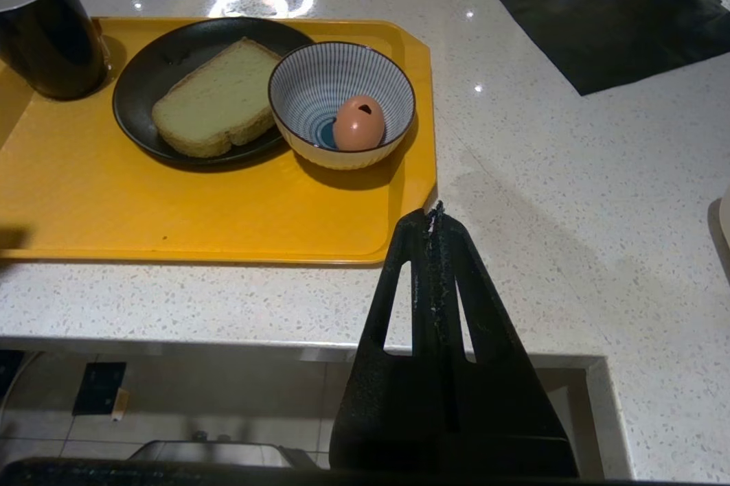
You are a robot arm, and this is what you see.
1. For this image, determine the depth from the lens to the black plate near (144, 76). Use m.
0.433
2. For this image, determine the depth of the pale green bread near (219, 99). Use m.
0.399
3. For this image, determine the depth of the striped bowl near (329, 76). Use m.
0.377
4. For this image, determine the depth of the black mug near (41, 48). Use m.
0.384
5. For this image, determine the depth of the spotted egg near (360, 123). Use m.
0.346
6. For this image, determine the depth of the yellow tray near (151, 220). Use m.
0.367
